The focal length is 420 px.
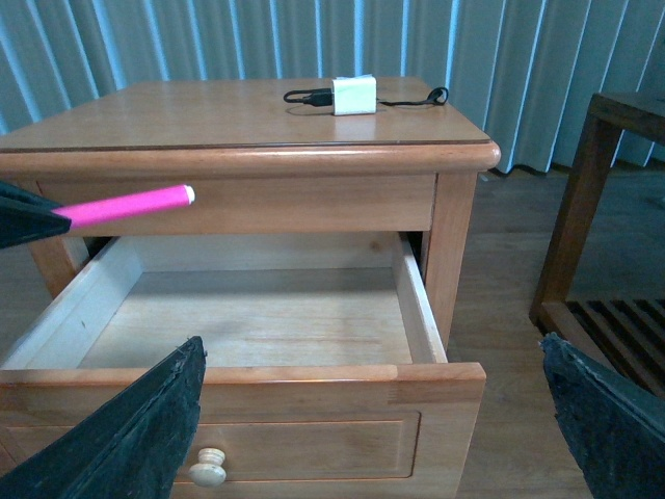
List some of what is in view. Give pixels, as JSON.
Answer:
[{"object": "marker", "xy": [130, 204]}]

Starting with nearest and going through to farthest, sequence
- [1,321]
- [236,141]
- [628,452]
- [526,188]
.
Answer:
1. [628,452]
2. [236,141]
3. [1,321]
4. [526,188]

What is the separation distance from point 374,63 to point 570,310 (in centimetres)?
98.2

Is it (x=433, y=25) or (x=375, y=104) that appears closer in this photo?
(x=375, y=104)

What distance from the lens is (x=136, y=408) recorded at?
0.238ft

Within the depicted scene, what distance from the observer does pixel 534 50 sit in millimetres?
1314

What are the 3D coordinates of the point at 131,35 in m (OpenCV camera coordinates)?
(-0.646, -0.700, 1.311)

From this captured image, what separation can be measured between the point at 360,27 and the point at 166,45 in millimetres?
631

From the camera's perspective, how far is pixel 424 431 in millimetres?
283

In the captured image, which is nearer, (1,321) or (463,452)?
(463,452)

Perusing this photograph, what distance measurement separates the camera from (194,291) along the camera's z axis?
51.2 cm

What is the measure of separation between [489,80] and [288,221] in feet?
4.083

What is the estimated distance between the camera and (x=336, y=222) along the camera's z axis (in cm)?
40.5

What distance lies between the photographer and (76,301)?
15.88 inches

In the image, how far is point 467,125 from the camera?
0.411 metres

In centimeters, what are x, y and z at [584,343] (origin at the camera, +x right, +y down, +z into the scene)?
(47.1, 16.7, 76.8)

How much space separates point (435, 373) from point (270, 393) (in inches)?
4.15

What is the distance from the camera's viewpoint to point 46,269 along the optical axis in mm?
437
